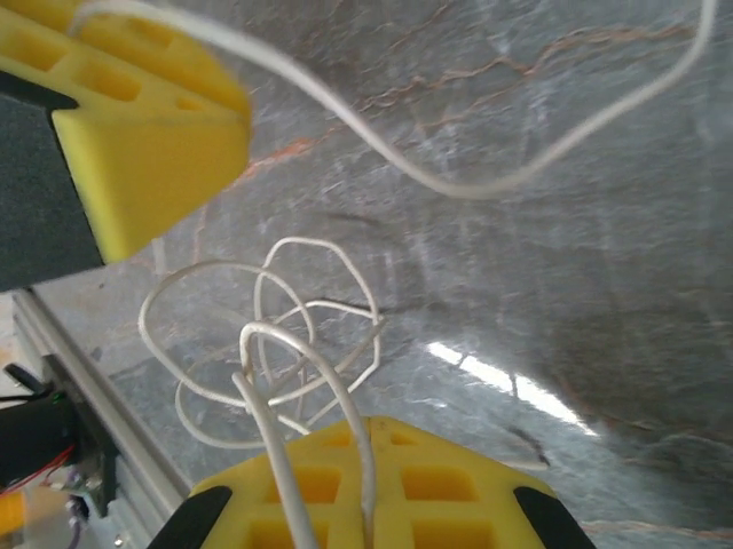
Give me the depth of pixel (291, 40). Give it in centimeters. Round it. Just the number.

16

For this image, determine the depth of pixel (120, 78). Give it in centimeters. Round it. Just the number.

9

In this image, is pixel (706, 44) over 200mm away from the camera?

No.

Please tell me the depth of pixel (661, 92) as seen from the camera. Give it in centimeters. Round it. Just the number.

9

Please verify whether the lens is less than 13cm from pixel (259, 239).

No.

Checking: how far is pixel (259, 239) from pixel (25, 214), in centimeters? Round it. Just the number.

10

